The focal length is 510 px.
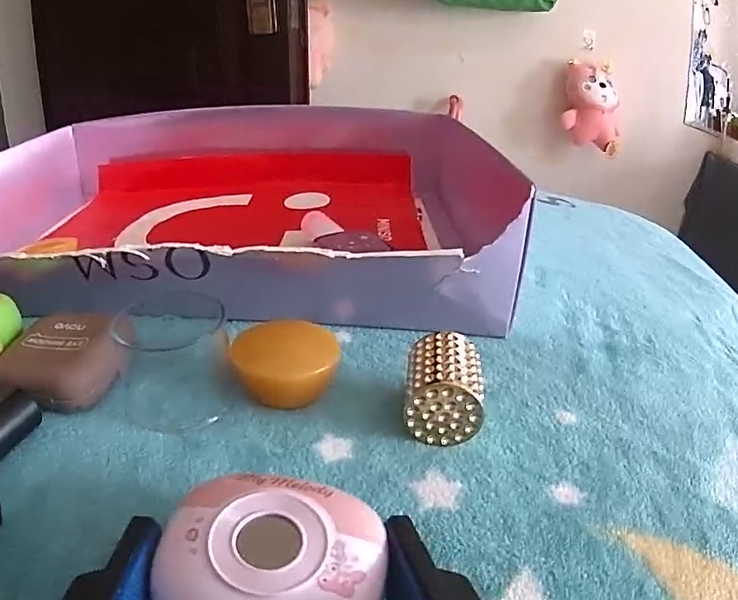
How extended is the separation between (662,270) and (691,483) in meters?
0.22

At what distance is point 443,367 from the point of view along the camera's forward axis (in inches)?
5.97

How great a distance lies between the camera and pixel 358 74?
1.21 m

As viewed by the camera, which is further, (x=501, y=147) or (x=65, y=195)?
(x=501, y=147)

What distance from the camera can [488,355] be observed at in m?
0.20

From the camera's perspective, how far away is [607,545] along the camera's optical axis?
0.12 meters

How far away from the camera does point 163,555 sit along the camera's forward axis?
0.09m

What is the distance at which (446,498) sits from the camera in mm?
134

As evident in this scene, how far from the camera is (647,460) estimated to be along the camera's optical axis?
0.502ft

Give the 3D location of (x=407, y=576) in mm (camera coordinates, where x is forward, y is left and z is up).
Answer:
(86, -9, -52)

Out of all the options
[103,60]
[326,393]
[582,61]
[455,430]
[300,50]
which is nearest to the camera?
[455,430]

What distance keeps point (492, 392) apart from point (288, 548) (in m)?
0.11

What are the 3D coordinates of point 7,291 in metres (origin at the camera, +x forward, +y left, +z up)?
(0.187, 0.161, 0.011)

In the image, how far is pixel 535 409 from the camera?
6.81 inches

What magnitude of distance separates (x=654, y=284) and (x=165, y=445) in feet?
0.99

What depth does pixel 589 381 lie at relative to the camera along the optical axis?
7.53 inches

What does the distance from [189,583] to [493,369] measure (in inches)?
5.63

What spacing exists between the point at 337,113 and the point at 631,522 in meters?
0.33

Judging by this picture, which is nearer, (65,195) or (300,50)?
(65,195)

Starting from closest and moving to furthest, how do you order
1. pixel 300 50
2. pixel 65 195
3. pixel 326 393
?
pixel 326 393
pixel 65 195
pixel 300 50

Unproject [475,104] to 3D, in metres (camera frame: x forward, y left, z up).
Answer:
(1.225, -0.288, 0.507)

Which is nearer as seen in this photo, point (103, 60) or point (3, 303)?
point (3, 303)

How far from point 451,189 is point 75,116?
121.8cm
